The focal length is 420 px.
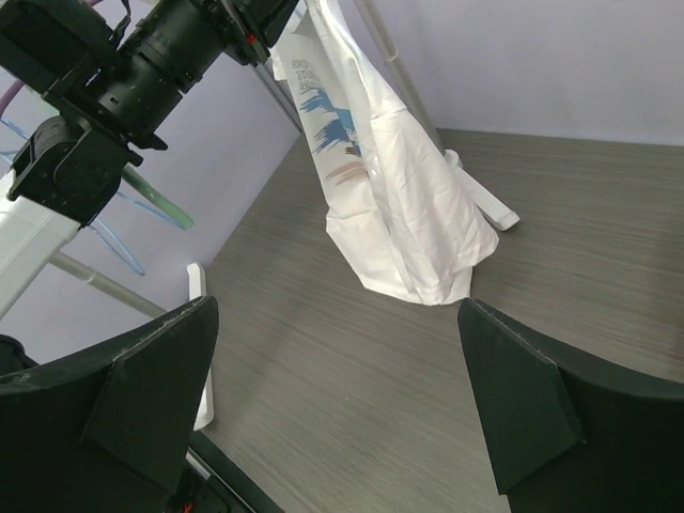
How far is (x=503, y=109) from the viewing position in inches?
27.58

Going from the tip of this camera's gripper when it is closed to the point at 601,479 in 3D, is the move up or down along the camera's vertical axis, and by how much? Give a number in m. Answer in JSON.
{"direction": "down", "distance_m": 0.020}

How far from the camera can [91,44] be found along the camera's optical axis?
288 millimetres

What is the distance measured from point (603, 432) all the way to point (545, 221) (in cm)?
61.5

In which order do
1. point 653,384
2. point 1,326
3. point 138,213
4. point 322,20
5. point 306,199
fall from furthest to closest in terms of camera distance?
point 306,199 > point 138,213 > point 1,326 > point 322,20 > point 653,384

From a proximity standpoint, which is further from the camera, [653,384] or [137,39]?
[137,39]

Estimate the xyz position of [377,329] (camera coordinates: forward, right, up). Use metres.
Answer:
(0.657, 0.053, -0.115)

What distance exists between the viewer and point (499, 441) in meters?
0.112

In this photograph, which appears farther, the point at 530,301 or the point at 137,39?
the point at 530,301

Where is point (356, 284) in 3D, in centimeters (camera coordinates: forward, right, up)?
(72.0, 2.2, -4.9)

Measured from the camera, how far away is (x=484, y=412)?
123 millimetres

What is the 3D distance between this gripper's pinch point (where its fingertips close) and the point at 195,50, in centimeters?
27.5

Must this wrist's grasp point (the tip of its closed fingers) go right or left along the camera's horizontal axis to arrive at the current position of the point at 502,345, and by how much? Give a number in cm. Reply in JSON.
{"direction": "right", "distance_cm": 4.5}

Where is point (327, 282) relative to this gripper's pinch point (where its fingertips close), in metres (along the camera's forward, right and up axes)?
(0.603, -0.026, -0.030)

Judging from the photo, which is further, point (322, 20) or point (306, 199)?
point (306, 199)

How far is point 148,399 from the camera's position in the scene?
0.097 metres

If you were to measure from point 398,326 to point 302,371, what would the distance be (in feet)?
0.569

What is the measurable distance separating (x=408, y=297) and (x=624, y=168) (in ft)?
1.205

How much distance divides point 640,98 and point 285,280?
0.625 metres

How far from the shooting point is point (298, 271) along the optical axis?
0.801 metres

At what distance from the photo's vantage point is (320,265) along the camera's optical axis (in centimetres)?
78.2

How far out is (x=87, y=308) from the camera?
776 millimetres

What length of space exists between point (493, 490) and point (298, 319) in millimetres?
397

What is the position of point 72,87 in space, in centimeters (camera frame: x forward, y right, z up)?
(29.7, -19.5, 12.1)

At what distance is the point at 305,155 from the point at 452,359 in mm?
606

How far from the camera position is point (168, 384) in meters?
0.108

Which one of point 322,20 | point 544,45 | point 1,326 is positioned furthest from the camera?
point 1,326
